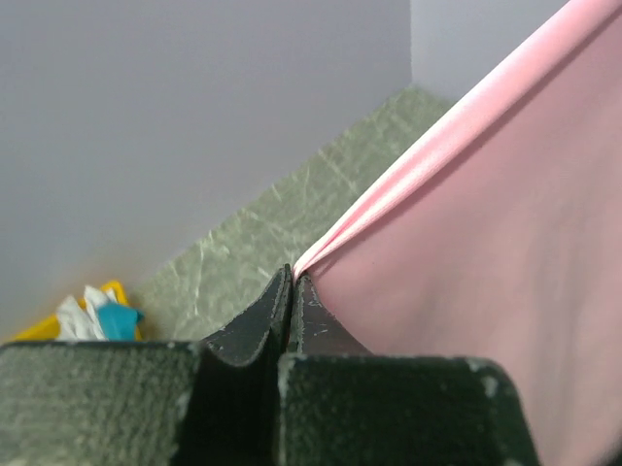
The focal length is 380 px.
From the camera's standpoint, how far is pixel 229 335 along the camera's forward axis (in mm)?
84

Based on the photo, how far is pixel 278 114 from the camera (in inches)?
31.81

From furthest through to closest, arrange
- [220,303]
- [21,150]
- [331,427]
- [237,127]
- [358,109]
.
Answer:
[358,109] > [237,127] > [220,303] > [21,150] > [331,427]

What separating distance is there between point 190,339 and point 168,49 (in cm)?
48.6

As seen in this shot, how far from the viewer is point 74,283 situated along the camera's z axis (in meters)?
0.690

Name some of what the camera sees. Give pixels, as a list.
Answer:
- pink cloth (486, 223)

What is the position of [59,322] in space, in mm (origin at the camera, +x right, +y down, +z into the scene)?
(-448, 157, 675)

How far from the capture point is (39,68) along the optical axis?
0.509 m

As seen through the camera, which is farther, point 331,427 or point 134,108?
point 134,108

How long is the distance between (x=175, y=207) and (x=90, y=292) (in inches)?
8.48

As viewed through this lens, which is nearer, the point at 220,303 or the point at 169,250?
the point at 220,303

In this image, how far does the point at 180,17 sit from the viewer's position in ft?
1.945

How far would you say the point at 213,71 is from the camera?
26.38 inches

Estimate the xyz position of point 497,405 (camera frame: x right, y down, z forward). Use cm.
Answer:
(1.5, 1.4, 3.1)

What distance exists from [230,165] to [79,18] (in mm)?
350

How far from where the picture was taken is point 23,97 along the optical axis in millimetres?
513

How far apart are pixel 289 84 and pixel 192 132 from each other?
22.9 centimetres

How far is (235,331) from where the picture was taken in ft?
0.283
